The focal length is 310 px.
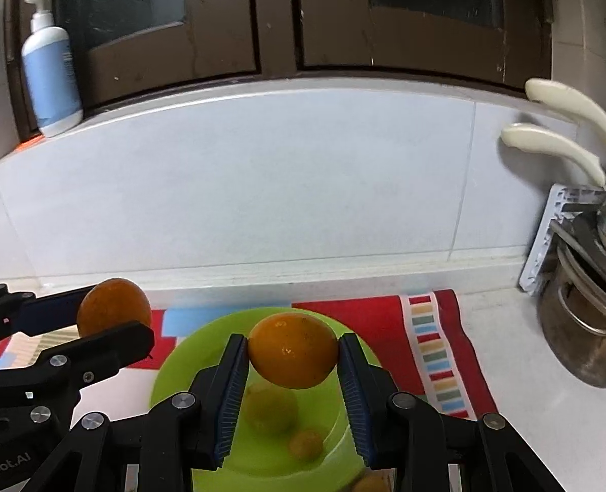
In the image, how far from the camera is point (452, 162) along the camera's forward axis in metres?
0.297

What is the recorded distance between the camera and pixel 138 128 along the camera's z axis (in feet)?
0.850

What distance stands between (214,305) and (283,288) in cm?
8.7

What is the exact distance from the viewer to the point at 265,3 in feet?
0.838

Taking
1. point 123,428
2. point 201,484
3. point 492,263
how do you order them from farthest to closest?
point 492,263
point 201,484
point 123,428

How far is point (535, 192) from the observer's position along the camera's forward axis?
1.036 feet

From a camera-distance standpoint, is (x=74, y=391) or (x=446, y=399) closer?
(x=74, y=391)

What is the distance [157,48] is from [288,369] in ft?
1.153

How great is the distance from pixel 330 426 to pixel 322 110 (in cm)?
28.1

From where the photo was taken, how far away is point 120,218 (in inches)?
12.18

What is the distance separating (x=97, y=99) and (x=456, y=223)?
46.0 centimetres

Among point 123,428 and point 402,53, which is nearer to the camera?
point 123,428

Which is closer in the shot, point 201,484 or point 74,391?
point 74,391

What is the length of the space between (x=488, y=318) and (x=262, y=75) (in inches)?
15.43

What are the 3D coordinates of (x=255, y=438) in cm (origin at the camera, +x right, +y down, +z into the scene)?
(-4.0, 16.5, 23.0)

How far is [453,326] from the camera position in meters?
0.323

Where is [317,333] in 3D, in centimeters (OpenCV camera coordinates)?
(0.5, 3.2, 11.2)

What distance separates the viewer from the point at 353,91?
257 millimetres

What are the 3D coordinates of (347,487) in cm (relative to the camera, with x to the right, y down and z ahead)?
(3.7, 19.1, 19.1)

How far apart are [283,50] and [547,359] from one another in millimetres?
462

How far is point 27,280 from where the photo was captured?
1.137ft

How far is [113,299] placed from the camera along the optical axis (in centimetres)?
12.1

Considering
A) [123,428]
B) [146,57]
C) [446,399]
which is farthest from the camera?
[146,57]
